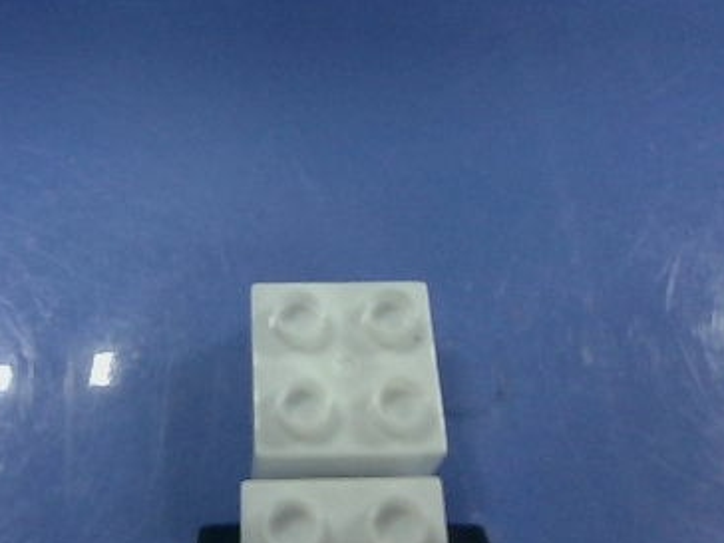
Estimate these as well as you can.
The camera depth at point 76,500 is 16.0 cm.
The vector from point 128,201 to point 241,398 has a length of 5.0 cm.
The z-distance from the camera to point 18,233 is 18.3 cm.
The direct distance between point 617,432 and point 76,500 works out to 10.1 cm.
In camera coordinates, point 617,432 has a depth of 17.9 cm.
The photo places point 241,398 at a depth of 17.3 cm.
In terms of distance to the camera, between point 118,436 and point 361,84 the larger belongs to point 361,84.
